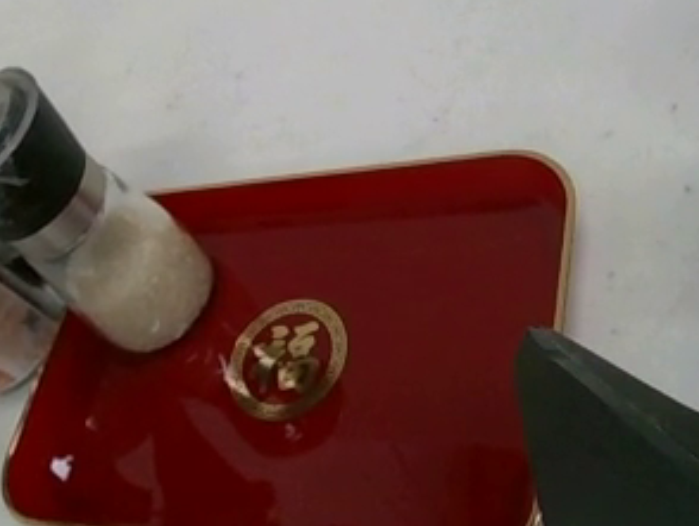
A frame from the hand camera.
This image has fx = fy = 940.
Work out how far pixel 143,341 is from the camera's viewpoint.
0.416m

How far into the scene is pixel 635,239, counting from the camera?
0.354m

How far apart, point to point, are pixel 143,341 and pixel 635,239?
0.212m

